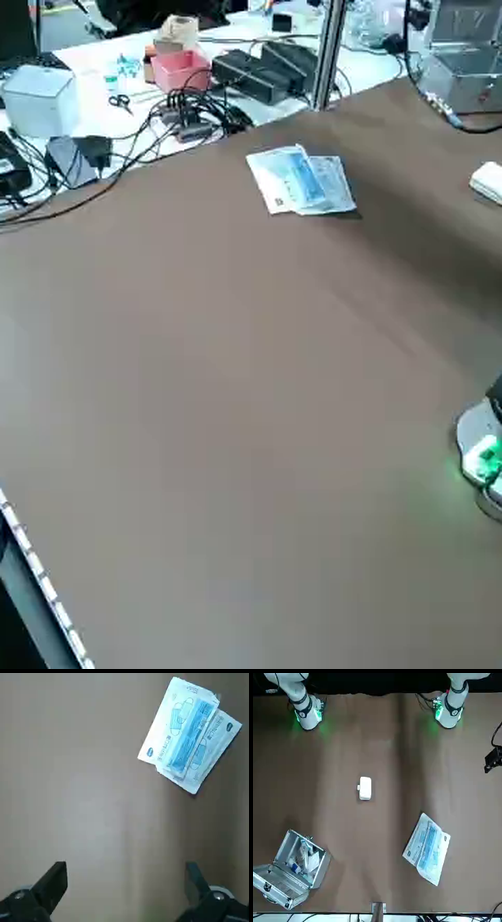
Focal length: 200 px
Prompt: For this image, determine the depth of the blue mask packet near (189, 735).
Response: 55.5 cm

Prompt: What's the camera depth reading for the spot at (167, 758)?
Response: 57.2 cm

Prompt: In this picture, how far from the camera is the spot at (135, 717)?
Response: 57.7 cm

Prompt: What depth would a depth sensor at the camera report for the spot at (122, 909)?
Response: 67.6 cm

